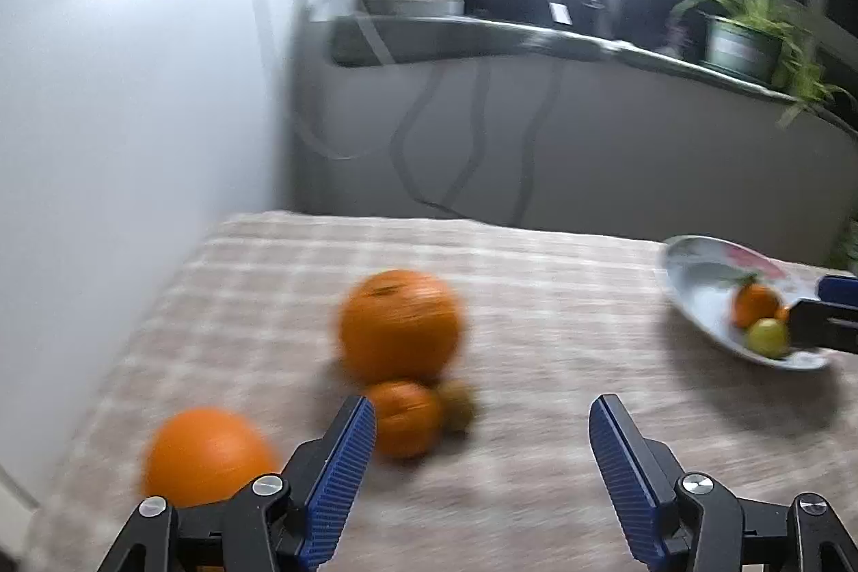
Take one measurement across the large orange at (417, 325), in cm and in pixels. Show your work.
Physical span ≈ 6.5 cm
Edges: (339, 329), (461, 323)
Apparent span = sqrt((461 - 339)^2 + (329 - 323)^2) = 122 px
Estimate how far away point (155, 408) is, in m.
0.183
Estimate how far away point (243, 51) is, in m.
0.357
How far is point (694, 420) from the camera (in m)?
0.226
